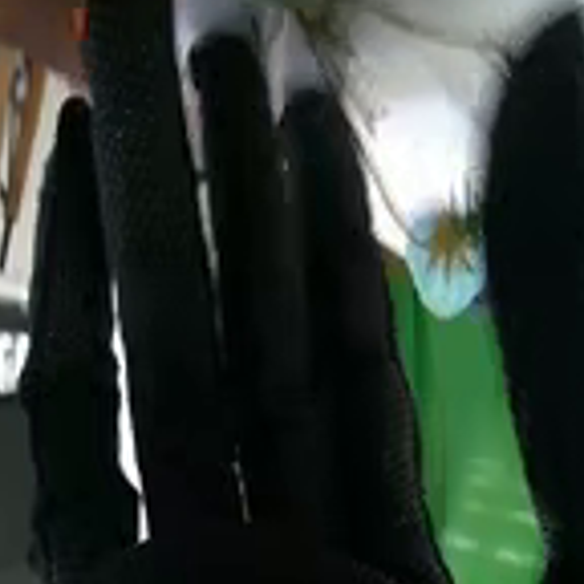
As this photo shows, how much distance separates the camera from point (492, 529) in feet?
4.40

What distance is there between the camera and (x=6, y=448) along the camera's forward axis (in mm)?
658

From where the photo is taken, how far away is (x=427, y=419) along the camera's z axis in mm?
1432

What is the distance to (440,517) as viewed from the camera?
140.0 centimetres

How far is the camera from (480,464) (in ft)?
4.48

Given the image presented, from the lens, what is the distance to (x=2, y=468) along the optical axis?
65.1cm

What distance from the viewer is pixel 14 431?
0.67 metres

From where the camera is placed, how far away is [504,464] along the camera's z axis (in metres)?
1.34

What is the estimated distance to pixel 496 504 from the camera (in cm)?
134.1
